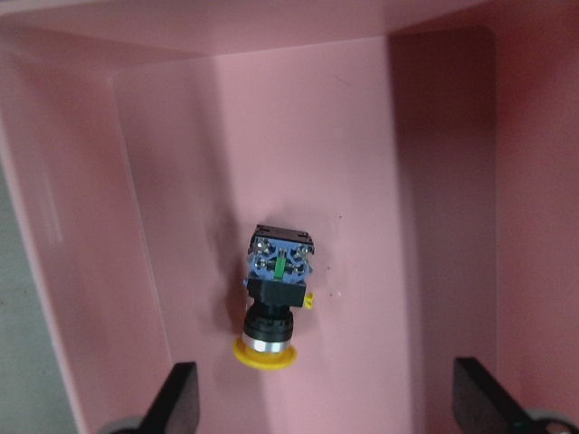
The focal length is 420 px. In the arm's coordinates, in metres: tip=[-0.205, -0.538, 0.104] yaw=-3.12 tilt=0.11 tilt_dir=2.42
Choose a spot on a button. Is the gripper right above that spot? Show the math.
Button: pixel (276, 298)
Spot straight below the gripper: (303, 298)
Error right in the picture ≈ -0.015 m
Error up in the picture ≈ 0.000 m
Picture right, in the arm's axes = (cos(yaw), sin(yaw)) = (cos(-3.12), sin(-3.12)) = (-1.000, -0.022)
Picture up, in the arm's axes = (-sin(yaw), cos(yaw)) = (0.022, -1.000)
Move = error right × picture right + error up × picture up = -0.015 × (-1.000, -0.022) + 0.000 × (0.022, -1.000) = (0.015, 0.000) m
Goal = tip + move = (-0.205, -0.538) + (0.015, 0.000) = (-0.190, -0.538) m
Length of the move = √(0.015² + 0.000²) = 0.015 m
Lined up (within 0.02 m)? 0.015 < 0.02, so yes
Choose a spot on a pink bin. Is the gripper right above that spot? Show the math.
Pink bin: pixel (90, 227)
Spot straight below the gripper: (303, 298)
Error right in the picture ≈ -0.100 m
Error up in the picture ≈ 0.049 m
Picture right, in the arm's axes = (cos(yaw), sin(yaw)) = (cos(-3.12), sin(-3.12)) = (-1.000, -0.022)
Picture up, in the arm's axes = (-sin(yaw), cos(yaw)) = (0.022, -1.000)
Move = error right × picture right + error up × picture up = -0.100 × (-1.000, -0.022) + 0.049 × (0.022, -1.000) = (0.101, -0.047) m
Goal = tip + move = (-0.205, -0.538) + (0.101, -0.047) = (-0.104, -0.585) m
Length of the move = √(0.101² + (-0.047)²) = 0.111 m
Lined up (within 0.02 m)? 0.111 ≥ 0.02, so no
